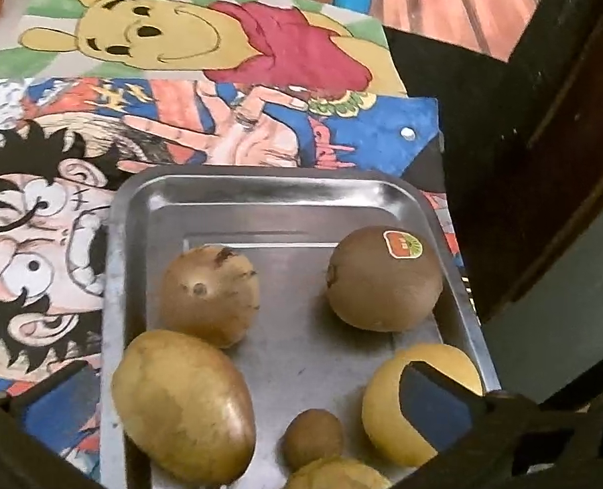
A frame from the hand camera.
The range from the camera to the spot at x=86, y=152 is 304 mm.
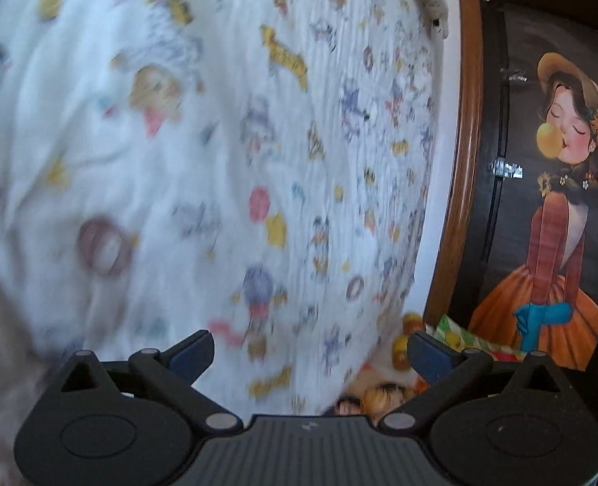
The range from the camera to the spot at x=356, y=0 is 260 mm.
